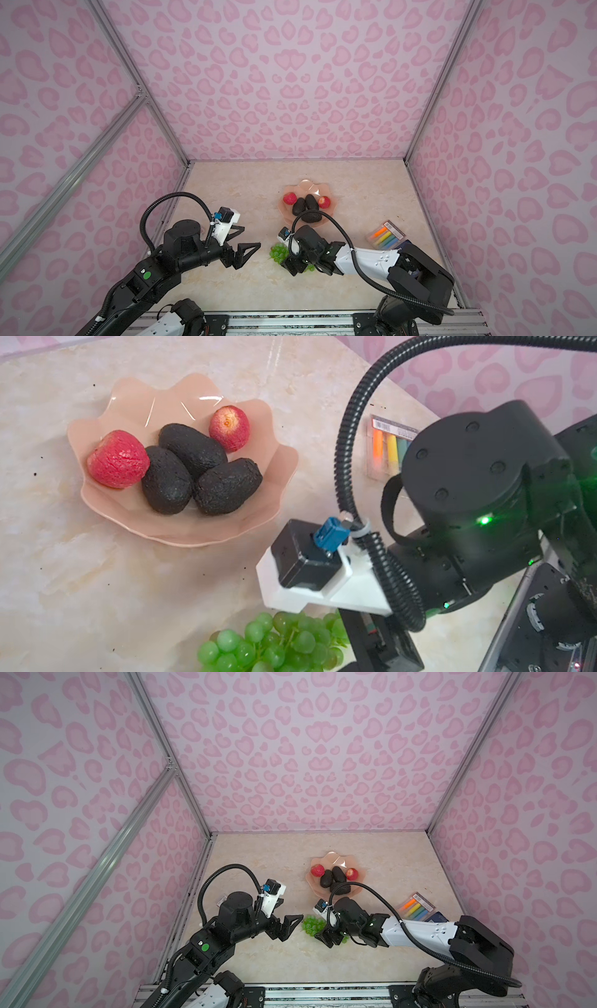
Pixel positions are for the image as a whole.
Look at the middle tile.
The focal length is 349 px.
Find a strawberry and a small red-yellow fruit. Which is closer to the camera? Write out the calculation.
Strawberry: at (118, 459), depth ≈ 34.5 cm
Small red-yellow fruit: at (229, 427), depth ≈ 43.4 cm
Compare the depths: 34.5 < 43.4
Closer: strawberry
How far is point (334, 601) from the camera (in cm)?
21.5
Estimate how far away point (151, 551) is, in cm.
38.6
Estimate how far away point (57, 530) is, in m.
0.373
